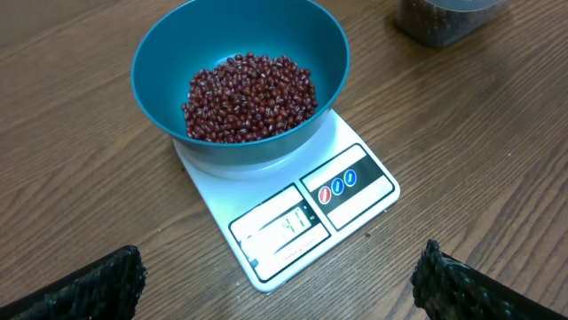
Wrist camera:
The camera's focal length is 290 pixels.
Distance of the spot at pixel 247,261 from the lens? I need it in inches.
9.0 in
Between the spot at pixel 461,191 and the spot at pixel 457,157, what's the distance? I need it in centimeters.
3.7 cm
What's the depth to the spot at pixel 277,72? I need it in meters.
0.268 m
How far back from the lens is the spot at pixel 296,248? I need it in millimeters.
234 mm
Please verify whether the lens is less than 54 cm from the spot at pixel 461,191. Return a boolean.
true
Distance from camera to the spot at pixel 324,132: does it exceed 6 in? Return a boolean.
true
